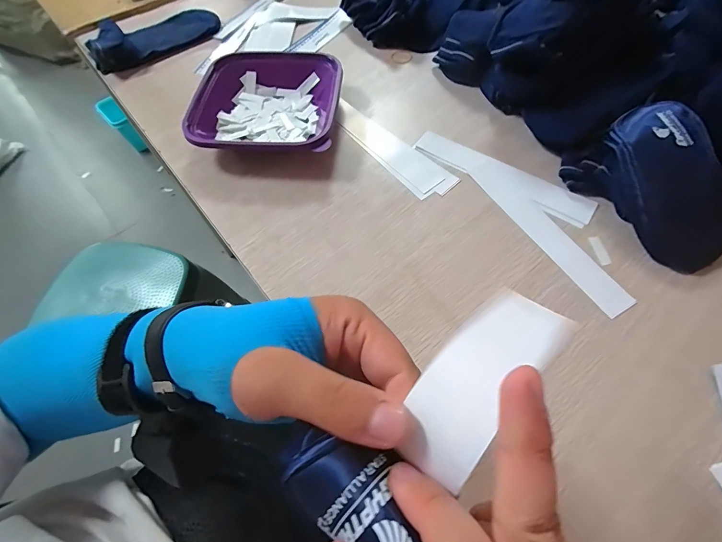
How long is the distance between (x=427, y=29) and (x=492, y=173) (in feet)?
0.949

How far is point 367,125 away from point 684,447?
1.511 ft

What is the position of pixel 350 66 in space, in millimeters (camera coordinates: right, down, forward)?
(-17, -314, 536)

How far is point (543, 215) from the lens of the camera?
15.26 inches

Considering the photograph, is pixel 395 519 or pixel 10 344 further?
pixel 10 344

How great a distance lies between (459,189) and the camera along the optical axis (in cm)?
41.2

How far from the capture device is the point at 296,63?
487 mm

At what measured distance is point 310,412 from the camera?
0.140 m

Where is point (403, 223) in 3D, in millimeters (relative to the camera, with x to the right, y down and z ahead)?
(48, -54, 392)

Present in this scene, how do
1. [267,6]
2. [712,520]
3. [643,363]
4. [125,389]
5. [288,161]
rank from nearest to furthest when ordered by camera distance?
1. [125,389]
2. [712,520]
3. [643,363]
4. [288,161]
5. [267,6]

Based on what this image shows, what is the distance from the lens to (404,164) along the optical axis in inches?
17.15

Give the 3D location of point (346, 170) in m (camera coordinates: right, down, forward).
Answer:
(-0.018, -0.126, 0.434)

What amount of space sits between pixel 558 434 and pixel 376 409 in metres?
0.226

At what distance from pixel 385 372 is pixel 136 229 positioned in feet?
5.394

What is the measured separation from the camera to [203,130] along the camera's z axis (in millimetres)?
439

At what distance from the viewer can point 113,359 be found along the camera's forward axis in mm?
216

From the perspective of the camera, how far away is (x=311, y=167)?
1.419 feet

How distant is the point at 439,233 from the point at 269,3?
1.861 ft

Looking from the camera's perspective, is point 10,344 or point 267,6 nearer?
point 10,344

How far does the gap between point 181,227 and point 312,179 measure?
1.250 meters

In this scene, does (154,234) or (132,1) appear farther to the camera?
(154,234)

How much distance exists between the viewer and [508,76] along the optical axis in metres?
0.437

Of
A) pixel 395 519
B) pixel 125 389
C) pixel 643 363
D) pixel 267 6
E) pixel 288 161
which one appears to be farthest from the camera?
pixel 267 6
